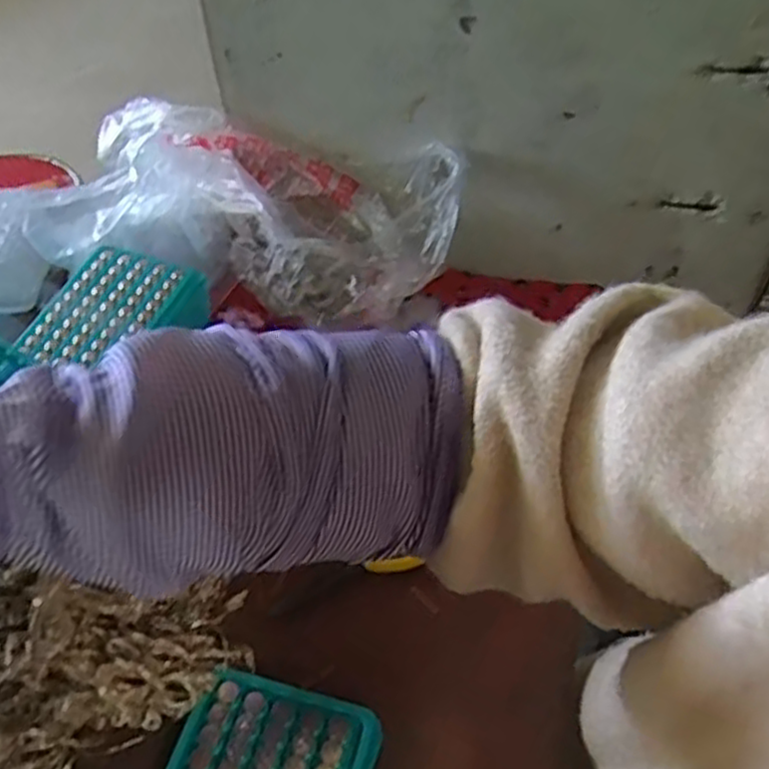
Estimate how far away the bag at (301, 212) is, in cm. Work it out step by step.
Opposite edges: (96, 153), (459, 210)
Actual size: about 29.7 cm
Size in pixels = sqrt((459 - 96)^2 + (210 - 153)^2) = 367 px
Focal length: about 750 px
Depth = focal length * actual size / size in pixels = 750 * 29.7 / 367 = 60.7 cm
